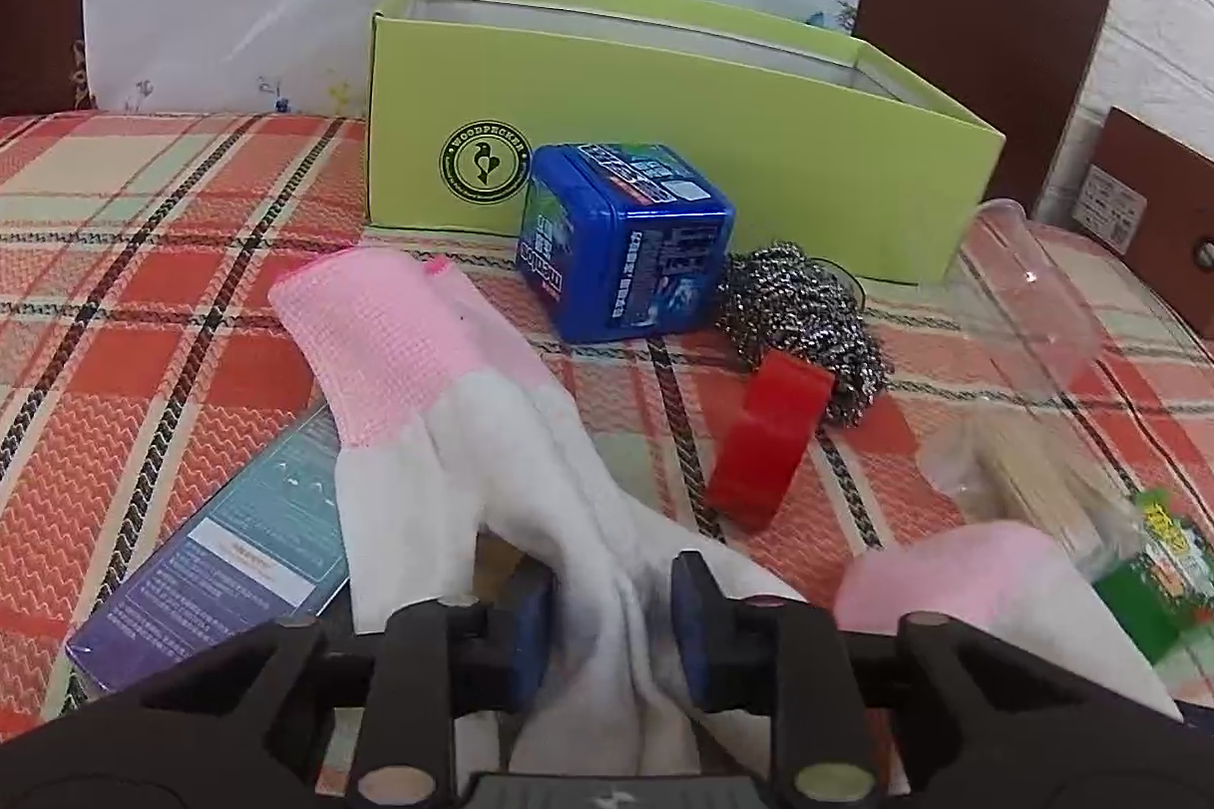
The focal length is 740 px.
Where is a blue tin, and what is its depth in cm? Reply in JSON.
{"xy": [624, 238], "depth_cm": 22.7}
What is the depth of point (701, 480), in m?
0.211
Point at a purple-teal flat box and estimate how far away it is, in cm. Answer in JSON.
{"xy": [225, 563], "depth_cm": 13.4}
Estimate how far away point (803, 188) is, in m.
0.300
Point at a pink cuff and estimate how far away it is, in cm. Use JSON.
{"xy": [384, 344], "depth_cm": 15.5}
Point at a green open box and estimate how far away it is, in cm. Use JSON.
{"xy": [654, 114], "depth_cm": 26.9}
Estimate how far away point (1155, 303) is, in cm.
42.4
